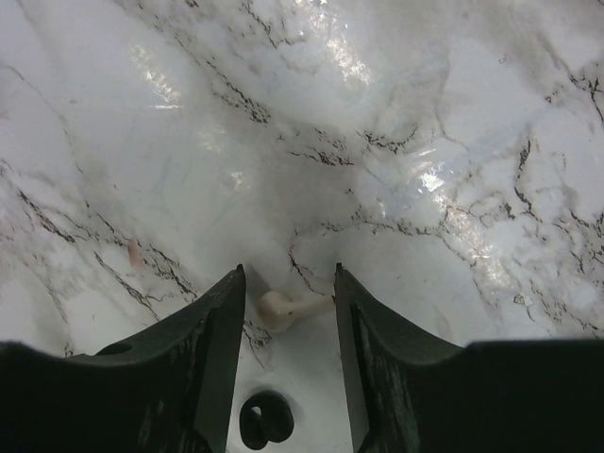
<question>What is the depth value of the spot at pixel column 338, row 142?
[A] 14.0 cm
[B] 28.2 cm</question>
<answer>[A]</answer>
<question>is the loose earbud seen at column 280, row 305 further away than 30 cm from cam
[A] No
[B] Yes</question>
<answer>[A]</answer>
<question>the spot at pixel column 233, row 303 vs the spot at pixel column 204, row 162, which is further away
[A] the spot at pixel column 204, row 162
[B] the spot at pixel column 233, row 303</question>
<answer>[A]</answer>
